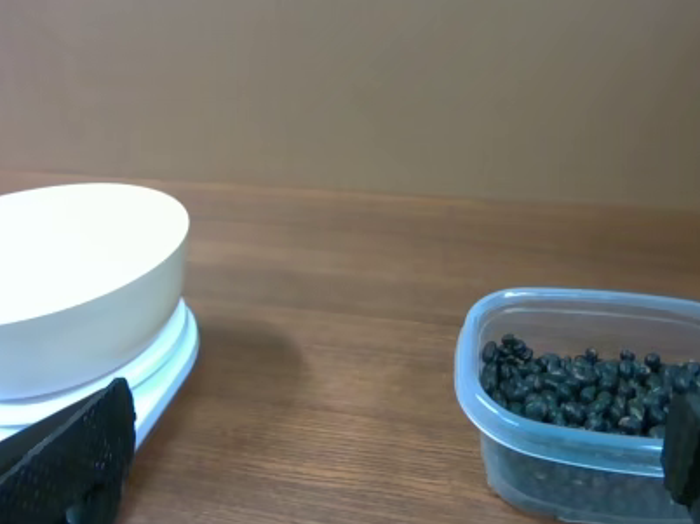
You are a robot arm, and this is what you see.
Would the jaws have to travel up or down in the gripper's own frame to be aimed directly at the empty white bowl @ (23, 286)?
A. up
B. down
B
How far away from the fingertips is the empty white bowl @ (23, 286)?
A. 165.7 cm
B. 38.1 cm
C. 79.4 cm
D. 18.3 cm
B
